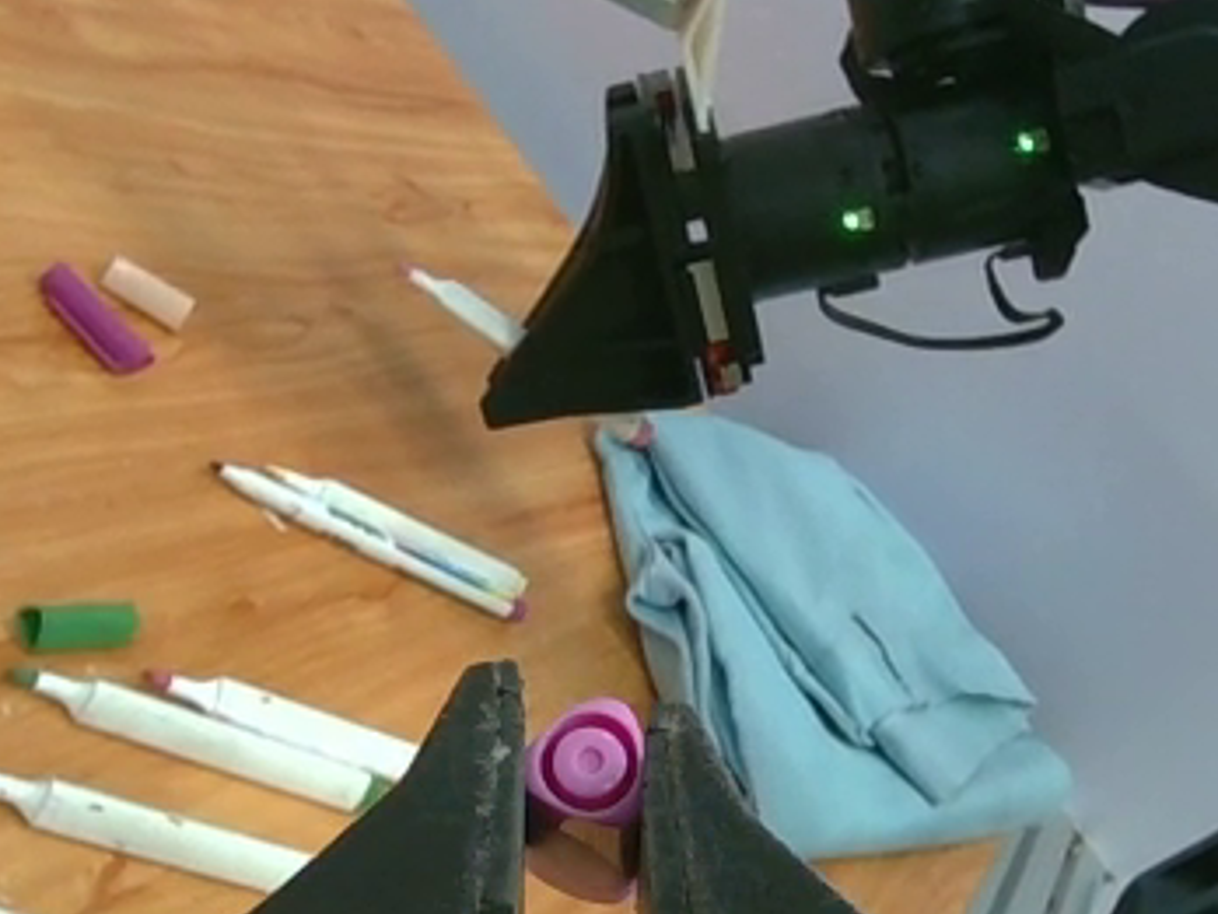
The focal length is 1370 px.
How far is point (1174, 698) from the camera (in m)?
0.77
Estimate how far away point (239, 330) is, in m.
0.50
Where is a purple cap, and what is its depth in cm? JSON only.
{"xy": [71, 299], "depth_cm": 43.7}
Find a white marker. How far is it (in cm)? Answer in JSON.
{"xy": [57, 807], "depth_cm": 32.5}
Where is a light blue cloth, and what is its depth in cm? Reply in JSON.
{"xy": [796, 614], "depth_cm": 62.4}
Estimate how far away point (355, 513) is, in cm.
47.6
